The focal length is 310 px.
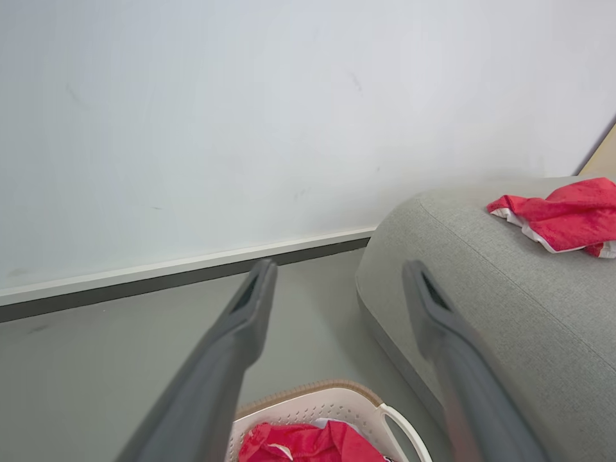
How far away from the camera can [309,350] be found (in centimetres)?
61.0

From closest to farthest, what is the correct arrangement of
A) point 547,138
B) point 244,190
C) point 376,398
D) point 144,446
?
point 144,446 < point 376,398 < point 244,190 < point 547,138

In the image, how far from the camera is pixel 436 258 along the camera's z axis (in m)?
0.450

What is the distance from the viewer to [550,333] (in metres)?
0.335

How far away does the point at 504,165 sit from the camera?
102.6 cm

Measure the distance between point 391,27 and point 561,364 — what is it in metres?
0.579

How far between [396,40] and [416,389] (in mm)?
628

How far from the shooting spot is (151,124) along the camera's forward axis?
47.4cm

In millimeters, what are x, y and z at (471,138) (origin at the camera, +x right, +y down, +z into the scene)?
(459, -260, 848)

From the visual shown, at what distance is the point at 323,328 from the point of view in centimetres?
66.2

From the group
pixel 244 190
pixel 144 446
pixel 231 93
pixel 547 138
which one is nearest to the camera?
pixel 144 446

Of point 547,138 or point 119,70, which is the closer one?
point 119,70

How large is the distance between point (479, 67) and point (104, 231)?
842 millimetres

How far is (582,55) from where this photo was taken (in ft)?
2.788

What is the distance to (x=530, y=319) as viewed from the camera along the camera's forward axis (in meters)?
0.351

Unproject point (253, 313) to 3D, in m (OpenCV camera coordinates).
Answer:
(-0.015, 0.022, 0.084)

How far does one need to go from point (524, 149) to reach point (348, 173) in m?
0.739

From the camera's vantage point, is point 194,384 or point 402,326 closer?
point 194,384

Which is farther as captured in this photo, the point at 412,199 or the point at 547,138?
the point at 547,138

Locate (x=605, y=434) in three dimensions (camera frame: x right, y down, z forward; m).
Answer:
(0.309, 0.212, 0.279)

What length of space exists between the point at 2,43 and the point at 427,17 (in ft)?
2.049

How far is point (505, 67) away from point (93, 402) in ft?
3.533

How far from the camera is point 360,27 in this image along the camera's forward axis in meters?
0.527
